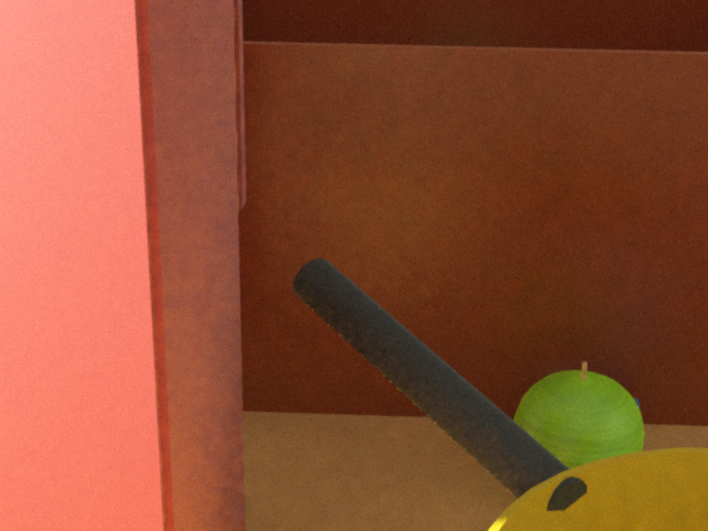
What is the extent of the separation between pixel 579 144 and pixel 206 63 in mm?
274

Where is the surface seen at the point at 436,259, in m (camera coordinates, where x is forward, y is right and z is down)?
(0.695, 0.046, -0.004)

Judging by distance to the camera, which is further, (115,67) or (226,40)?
(226,40)

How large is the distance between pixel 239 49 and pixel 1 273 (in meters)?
0.231

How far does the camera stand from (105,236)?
0.382 meters

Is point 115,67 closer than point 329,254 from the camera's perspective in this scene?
Yes

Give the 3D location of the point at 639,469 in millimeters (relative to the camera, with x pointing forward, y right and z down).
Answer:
(483, 111, 79)

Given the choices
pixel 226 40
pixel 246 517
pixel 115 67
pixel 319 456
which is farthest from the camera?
pixel 319 456

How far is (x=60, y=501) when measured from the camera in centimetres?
42.2

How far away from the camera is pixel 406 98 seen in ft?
2.165

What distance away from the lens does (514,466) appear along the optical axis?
1.562ft

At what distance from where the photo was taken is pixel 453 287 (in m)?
0.701

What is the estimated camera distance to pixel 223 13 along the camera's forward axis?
486 millimetres

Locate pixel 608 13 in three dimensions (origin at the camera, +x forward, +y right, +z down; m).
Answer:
(0.891, 0.182, -0.180)

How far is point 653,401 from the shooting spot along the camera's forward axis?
28.53 inches

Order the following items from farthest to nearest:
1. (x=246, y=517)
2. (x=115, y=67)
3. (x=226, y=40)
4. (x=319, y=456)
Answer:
(x=319, y=456) > (x=246, y=517) > (x=226, y=40) > (x=115, y=67)

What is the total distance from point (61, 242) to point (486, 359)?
378 millimetres

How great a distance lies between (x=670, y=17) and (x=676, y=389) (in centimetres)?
30.4

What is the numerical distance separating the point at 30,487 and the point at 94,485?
0.073 ft

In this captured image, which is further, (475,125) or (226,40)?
(475,125)

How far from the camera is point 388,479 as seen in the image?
673mm

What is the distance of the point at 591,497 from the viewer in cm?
47.8

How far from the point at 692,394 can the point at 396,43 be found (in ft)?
1.121
